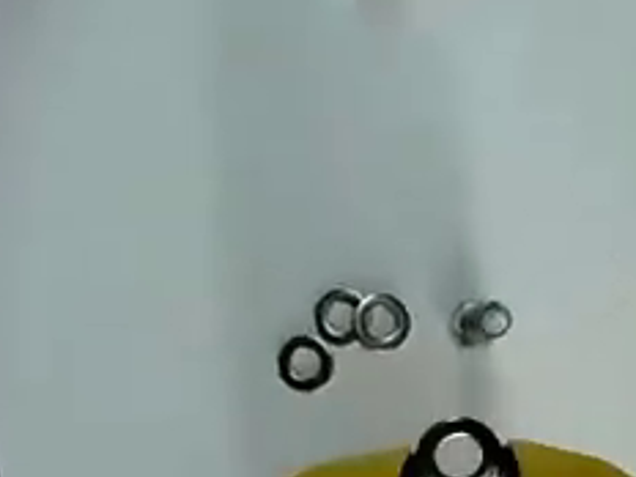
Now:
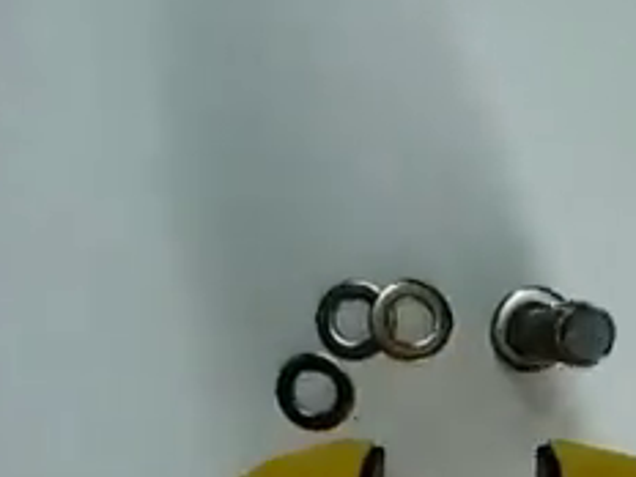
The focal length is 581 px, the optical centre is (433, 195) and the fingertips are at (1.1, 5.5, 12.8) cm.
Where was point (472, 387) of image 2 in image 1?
[421, 373]
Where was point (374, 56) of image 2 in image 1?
[383, 126]
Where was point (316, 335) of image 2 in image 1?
[313, 323]
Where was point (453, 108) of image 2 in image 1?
[436, 171]
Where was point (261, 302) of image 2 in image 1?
[273, 294]
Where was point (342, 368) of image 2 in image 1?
[327, 349]
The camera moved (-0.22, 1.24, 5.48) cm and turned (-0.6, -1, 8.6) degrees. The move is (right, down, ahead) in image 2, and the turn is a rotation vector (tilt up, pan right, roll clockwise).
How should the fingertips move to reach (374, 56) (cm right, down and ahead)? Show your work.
Same point in image 1: (383, 126)
Lens distortion: small
With the camera's turn undone = (383, 126) rotated by (0.6, 1, -8.6) degrees = (383, 127)
Disparity in y = 127 − 56 = 71 px
Pixels from centre = 127 − 195 = -68 px
Depth = (focal length × move down − pixels from centre × move ahead) / disparity = (581 × 1.24 − (-68) × 5.48) / 71 = (720.44 − (-372.64)) / 71 = 1093.08 / 71 = 15.4 cm
Right of the camera = (x − centre x) × depth / focal length = (374 − 433) × 15.4 / 581 = -1.6 cm
Down from the camera = (y − centre y) × depth / focal length = (56 − 195) × 15.4 / 581 = -3.7 cm
From the fingertips = (right, down, depth) − fingertips = (-1.6, -3.7, 15.4) − (1.1, 5.5, 12.8) = (-2.7, -9.2, 2.6) cm
Between the fingers? no
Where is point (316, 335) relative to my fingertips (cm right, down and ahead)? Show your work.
Same point in image 1: (313, 323)
Lens distortion: small
With the camera's turn undone = (313, 323) rotated by (0.6, 1, -8.6) degrees = (344, 332)
Disparity in x = 344 − 316 = 28 px
Pixels from centre = 344 − 433 = -89 px
Depth = (focal length × move right − pixels from centre × move ahead) / disparity = (581 × (-0.22) − (-89) × 5.48) / 28 = (-127.82 − (-487.72)) / 28 = 359.9 / 28 = 12.9 cm
Right of the camera = (x − centre x) × depth / focal length = (316 − 433) × 12.9 / 581 = -2.6 cm
Down from the camera = (y − centre y) × depth / focal length = (335 − 195) × 12.9 / 581 = 3.1 cm
From the fingertips = (right, down, depth) − fingertips = (-2.6, 3.1, 12.9) − (1.1, 5.5, 12.8) = (-3.7, -2.4, 0.1) cm
Between the fingers? no
